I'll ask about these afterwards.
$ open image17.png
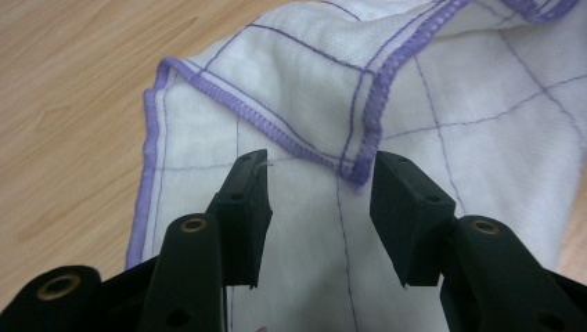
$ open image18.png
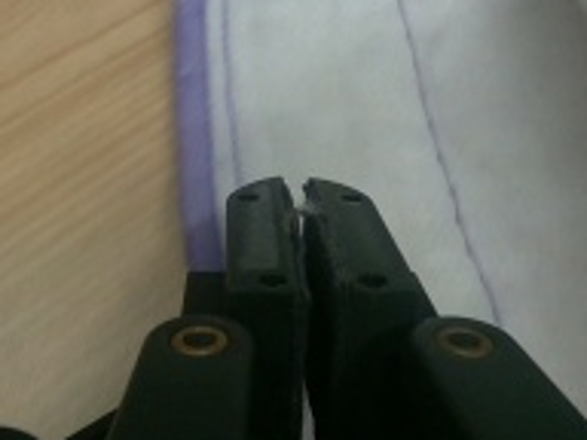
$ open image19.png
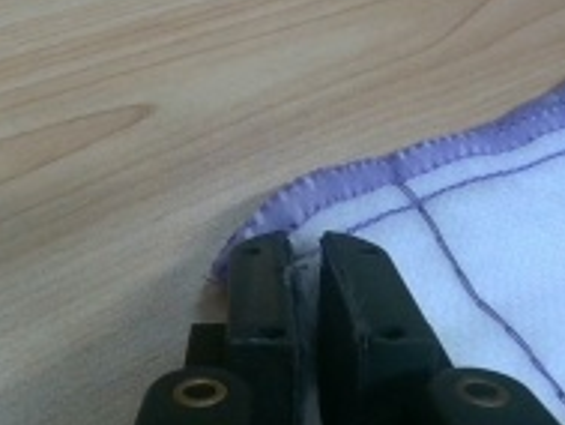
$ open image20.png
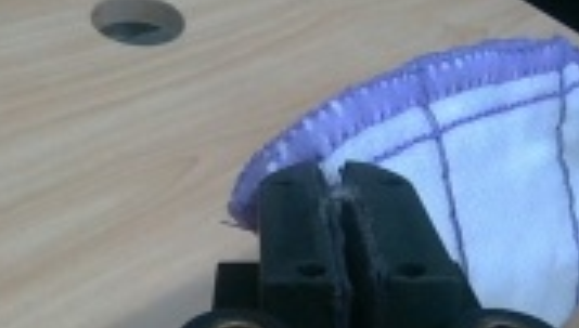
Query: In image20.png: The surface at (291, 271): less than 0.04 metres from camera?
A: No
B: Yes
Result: A
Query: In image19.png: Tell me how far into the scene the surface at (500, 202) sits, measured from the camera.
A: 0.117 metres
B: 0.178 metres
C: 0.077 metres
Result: A
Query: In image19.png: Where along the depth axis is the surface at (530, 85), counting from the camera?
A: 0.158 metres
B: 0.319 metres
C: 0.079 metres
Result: A
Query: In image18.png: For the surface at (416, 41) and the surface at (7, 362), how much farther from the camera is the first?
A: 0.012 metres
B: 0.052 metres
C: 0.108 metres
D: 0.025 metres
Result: D
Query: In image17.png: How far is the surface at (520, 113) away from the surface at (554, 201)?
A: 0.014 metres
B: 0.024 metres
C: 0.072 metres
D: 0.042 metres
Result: D
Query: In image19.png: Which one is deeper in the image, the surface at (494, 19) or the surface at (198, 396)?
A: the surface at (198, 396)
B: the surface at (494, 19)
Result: B
